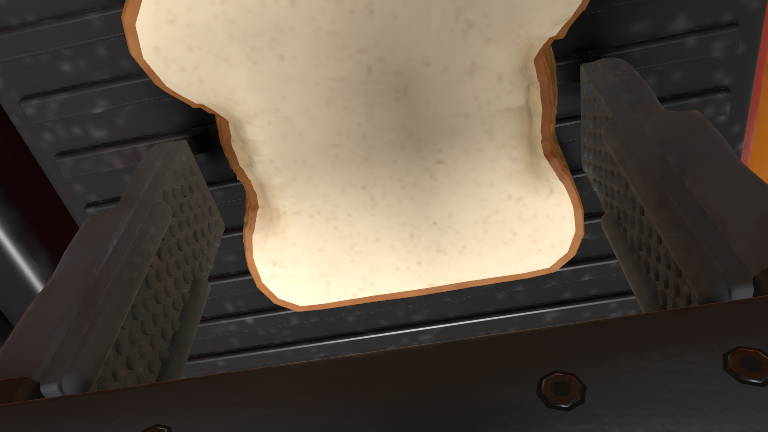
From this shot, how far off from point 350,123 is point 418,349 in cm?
9.3

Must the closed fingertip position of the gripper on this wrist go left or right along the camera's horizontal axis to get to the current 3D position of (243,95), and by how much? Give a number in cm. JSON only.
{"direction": "left", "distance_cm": 3.5}

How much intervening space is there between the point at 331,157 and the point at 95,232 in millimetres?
60

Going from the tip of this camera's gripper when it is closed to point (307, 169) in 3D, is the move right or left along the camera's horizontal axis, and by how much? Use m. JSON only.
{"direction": "left", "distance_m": 0.021}

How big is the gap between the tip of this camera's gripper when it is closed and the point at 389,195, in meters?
0.02

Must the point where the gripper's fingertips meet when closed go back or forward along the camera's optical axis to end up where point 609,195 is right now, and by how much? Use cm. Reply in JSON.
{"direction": "back", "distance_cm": 2.3}

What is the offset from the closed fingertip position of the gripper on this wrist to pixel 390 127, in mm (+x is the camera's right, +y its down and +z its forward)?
(1, -6, 0)

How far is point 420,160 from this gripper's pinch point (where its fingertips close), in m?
0.01

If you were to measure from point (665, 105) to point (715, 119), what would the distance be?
1.8 centimetres

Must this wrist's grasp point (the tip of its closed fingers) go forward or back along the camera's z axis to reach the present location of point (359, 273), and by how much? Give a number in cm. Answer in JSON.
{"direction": "forward", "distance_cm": 2.9}

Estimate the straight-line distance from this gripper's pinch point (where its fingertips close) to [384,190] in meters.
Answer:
0.01

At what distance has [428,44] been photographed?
0.461 feet

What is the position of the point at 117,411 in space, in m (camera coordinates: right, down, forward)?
(-0.031, 0.022, 0.070)

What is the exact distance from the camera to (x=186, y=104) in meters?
0.17

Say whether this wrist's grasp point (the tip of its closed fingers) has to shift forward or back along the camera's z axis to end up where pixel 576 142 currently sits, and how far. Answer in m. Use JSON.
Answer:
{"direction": "forward", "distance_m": 0.022}

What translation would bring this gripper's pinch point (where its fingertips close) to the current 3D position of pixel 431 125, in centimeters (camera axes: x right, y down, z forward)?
(1.1, -0.7, 0.0)

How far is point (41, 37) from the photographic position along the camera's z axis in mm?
152

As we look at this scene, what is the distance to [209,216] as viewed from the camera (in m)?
0.16

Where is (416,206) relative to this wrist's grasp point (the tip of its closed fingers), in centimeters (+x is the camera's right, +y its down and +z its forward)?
(0.8, 1.4, 1.5)

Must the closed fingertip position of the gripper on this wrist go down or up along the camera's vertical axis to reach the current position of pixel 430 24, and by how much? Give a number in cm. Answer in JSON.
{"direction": "up", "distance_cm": 2.7}
